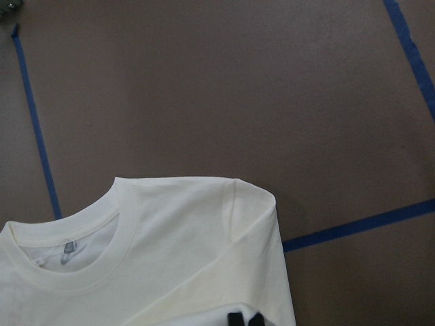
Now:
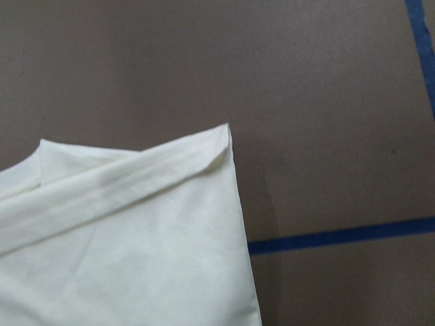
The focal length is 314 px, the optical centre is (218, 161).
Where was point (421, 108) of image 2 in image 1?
[417, 160]
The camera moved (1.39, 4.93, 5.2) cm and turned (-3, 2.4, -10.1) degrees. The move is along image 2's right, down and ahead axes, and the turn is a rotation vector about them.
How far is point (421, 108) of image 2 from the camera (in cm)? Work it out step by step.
Same point in image 1: (417, 160)
Lens distortion: small
Without the rotation = (417, 160) rotated by (3, -2.4, 10.1) degrees = (397, 177)
Shift in y = 177 - 108 = 69 px
Pixels from centre = 177 - 161 = 16 px
Depth = (focal length × move down - pixels from centre × move ahead) / shift = (314 × 4.93 - 16 × 5.2) / 69 = (1548.02 - 83.2) / 69 = 1464.82 / 69 = 21.2 cm
